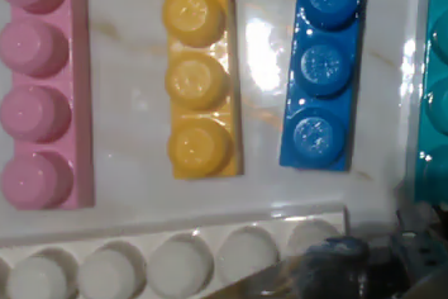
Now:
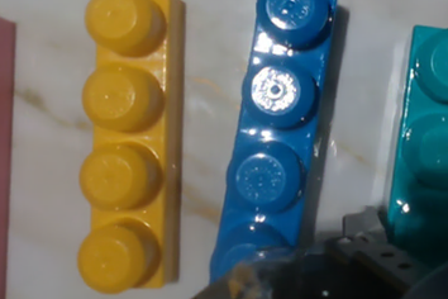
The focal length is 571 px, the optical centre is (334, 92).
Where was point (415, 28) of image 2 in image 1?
out of view
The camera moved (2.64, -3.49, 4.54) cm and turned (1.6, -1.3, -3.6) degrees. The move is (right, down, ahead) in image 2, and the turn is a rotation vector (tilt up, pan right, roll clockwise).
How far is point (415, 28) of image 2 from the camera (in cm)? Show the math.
Match in image 1: out of view, so can't triangulate
Depth by eye ≈ 22.8 cm
